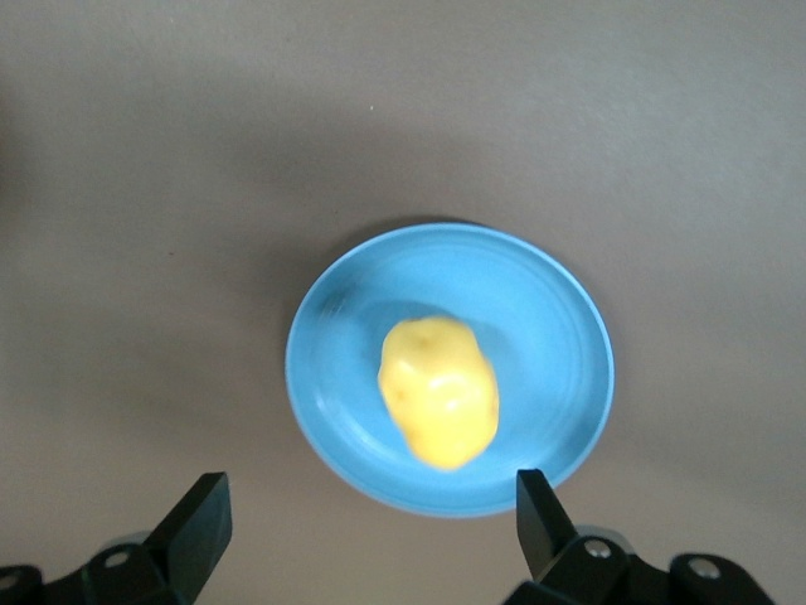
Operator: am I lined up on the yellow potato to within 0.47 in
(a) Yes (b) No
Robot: (b) No
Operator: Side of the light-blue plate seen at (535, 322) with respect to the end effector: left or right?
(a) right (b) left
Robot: (a) right
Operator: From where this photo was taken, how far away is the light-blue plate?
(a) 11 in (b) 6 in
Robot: (a) 11 in
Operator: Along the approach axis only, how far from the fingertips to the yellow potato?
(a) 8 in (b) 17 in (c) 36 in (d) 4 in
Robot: (d) 4 in
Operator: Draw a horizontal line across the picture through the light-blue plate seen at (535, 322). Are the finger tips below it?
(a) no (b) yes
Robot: (b) yes
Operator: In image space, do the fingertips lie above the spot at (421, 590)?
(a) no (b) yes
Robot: (b) yes
